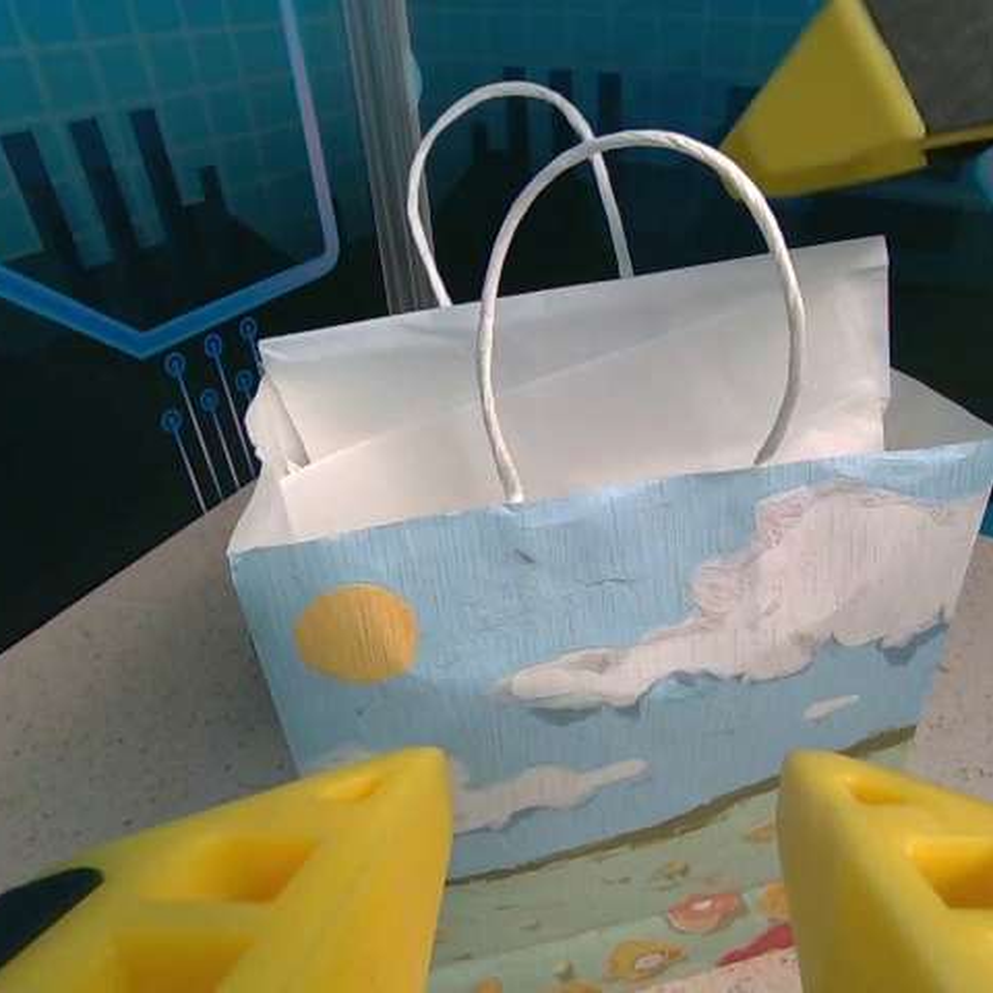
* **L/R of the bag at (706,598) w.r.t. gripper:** Right.
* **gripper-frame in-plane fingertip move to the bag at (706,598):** Right 0.026 m and down 0.056 m.
